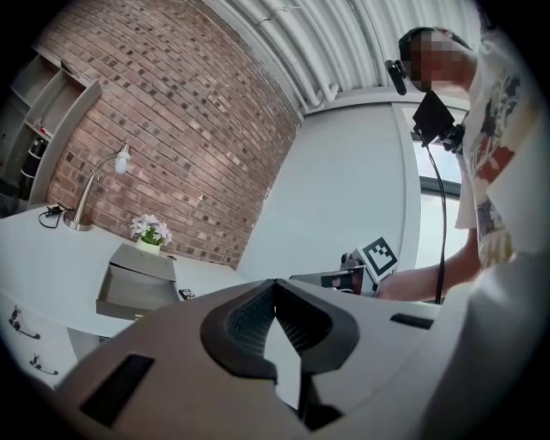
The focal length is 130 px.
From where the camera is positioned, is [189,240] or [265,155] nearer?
[189,240]

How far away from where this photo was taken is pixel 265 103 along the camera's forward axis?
38.46 inches

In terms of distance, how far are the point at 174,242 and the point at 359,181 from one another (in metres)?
1.319

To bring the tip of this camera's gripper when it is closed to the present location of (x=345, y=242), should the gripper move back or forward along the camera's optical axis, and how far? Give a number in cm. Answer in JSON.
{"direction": "forward", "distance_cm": 64.2}

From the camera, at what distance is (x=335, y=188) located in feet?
3.008

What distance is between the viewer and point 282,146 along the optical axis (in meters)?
1.244

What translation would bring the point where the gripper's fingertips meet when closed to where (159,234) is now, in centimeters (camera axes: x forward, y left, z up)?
(37.0, 52.5, -2.4)

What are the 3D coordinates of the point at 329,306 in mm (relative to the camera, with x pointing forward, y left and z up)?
(62, -32, -51)

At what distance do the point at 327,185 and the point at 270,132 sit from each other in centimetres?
71.6

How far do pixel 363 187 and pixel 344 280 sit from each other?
34.40 inches

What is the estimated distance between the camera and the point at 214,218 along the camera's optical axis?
86.4 cm

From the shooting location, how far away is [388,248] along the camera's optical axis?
0.176 m

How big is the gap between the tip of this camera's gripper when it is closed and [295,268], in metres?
0.811

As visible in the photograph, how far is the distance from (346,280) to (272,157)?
3.948 ft

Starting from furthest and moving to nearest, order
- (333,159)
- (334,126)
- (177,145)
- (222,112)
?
1. (334,126)
2. (333,159)
3. (222,112)
4. (177,145)

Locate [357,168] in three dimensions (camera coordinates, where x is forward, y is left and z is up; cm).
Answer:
(87.6, -66.3, 38.6)

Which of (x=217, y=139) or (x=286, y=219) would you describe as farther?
(x=286, y=219)

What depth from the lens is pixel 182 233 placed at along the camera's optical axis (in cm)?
71.4

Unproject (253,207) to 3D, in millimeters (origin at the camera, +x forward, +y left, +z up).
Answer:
(1110, 172, 84)

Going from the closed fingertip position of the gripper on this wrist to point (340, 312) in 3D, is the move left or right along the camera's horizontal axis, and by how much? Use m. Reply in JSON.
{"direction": "right", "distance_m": 0.028}

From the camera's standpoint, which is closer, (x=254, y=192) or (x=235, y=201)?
(x=235, y=201)

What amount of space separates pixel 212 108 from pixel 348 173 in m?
1.089

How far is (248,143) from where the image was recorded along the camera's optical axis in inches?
37.49

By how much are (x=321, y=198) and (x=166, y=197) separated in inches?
40.67

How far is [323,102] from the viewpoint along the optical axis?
3.544ft

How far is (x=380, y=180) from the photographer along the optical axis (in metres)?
0.750

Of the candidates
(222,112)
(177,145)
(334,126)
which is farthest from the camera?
(334,126)
